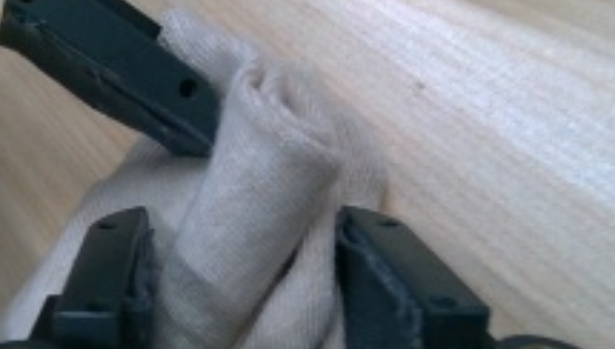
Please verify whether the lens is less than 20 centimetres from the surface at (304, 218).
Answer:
yep
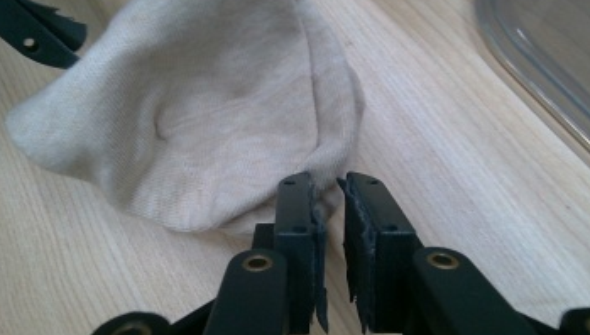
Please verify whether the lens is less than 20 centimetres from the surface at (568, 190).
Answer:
yep
